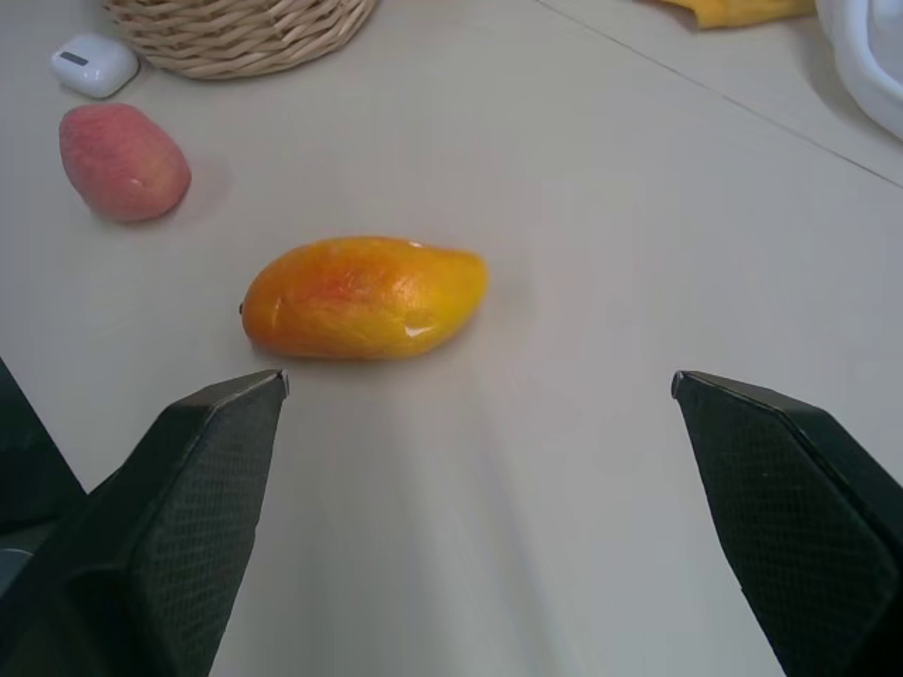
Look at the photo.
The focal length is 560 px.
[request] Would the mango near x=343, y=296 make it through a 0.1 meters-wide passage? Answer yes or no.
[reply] Yes.
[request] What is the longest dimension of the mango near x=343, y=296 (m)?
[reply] 0.101 meters.
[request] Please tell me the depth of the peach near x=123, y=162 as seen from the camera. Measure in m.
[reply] 0.288 meters.
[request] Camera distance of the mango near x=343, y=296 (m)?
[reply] 0.222 meters.
